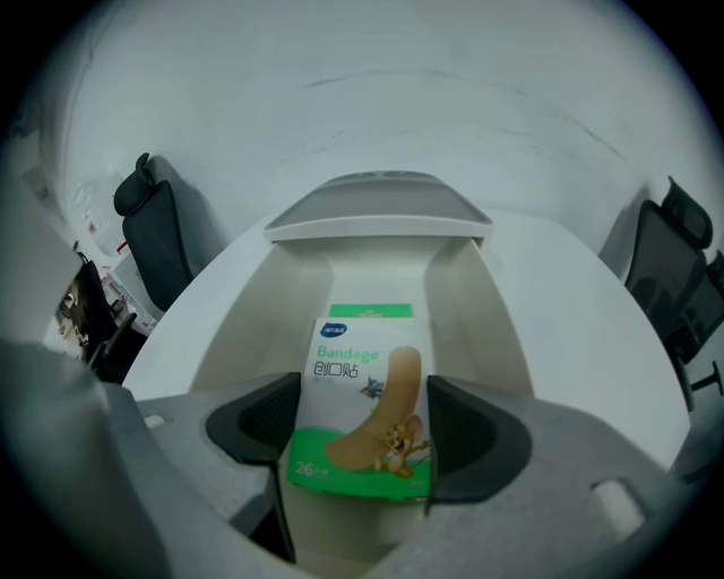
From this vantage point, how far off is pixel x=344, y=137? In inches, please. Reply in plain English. In this image, the depth of pixel x=344, y=137 is roughly 12.4 inches.
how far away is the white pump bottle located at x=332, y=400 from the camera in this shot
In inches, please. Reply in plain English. This photo doesn't show any white pump bottle.
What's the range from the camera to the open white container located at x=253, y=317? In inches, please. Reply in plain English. The depth of the open white container located at x=253, y=317 is 4.6 inches.
